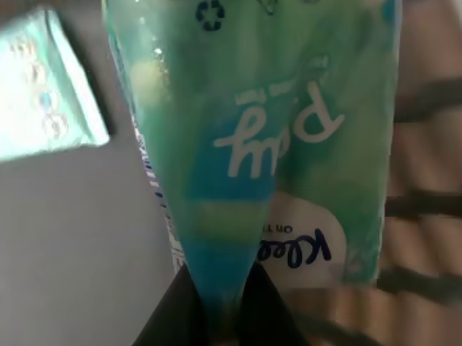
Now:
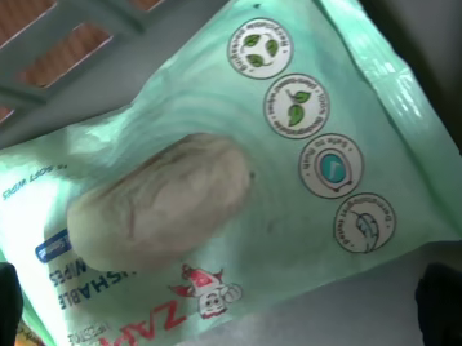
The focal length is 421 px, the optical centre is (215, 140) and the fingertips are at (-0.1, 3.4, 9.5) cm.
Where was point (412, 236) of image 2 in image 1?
[73, 136]
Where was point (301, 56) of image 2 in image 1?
[40, 54]
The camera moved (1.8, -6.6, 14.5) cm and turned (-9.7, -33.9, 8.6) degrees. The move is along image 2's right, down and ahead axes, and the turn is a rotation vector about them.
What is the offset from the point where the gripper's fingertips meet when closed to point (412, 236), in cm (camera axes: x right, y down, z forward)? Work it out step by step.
In image 1: (73, 136)
Lens distortion: small
Without the rotation = (73, 136) rotated by (9.7, 33.9, -8.6) degrees = (325, 65)
Parallax in y = 65 - 236 = -171 px
Pixels from centre = 65 - 140 = -75 px
Depth = (focal length * move down - pixels from centre * move ahead) / parallax = (421 * (-6.6) - (-75) * 14.5) / (-171) = (-2778.6 - (-1087.5)) / (-171) = -1691.1 / (-171) = 9.9 cm
Right of the camera = (x - centre x) * depth / focal length = (412 - 215) * 9.9 / 421 = 4.6 cm
Down from the camera = (y - centre y) * depth / focal length = (236 - 140) * 9.9 / 421 = 2.3 cm
From the fingertips = (right, down, depth) - fingertips = (4.6, 2.3, 9.9) - (-0.1, 3.4, 9.5) = (4.7, -1.1, 0.4) cm
Between the fingers? maybe
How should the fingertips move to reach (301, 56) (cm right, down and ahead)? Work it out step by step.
In image 1: (40, 54)
Lens distortion: small
Without the rotation = (40, 54) rotated by (9.7, 33.9, -8.6) degrees = (281, -8)
Parallax in y = -8 - 56 = -64 px
Pixels from centre = -8 - 140 = -148 px
Depth = (focal length * move down - pixels from centre * move ahead) / parallax = (421 * (-6.6) - (-148) * 14.5) / (-64) = (-2778.6 - (-2146)) / (-64) = -632.6 / (-64) = 9.9 cm
Right of the camera = (x - centre x) * depth / focal length = (301 - 215) * 9.9 / 421 = 2.0 cm
Down from the camera = (y - centre y) * depth / focal length = (56 - 140) * 9.9 / 421 = -2.0 cm
From the fingertips = (right, down, depth) - fingertips = (2.0, -2.0, 9.9) - (-0.1, 3.4, 9.5) = (2.1, -5.4, 0.4) cm
Between the fingers? no
